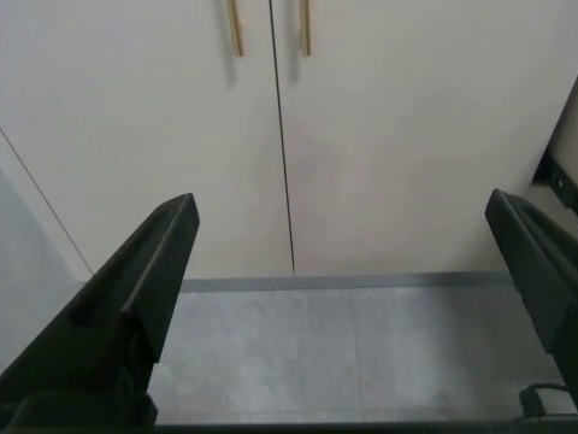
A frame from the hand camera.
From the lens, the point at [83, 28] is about 484 mm away.
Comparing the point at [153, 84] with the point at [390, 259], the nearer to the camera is the point at [153, 84].
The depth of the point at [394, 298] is 874 mm.
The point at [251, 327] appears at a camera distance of 849 mm.
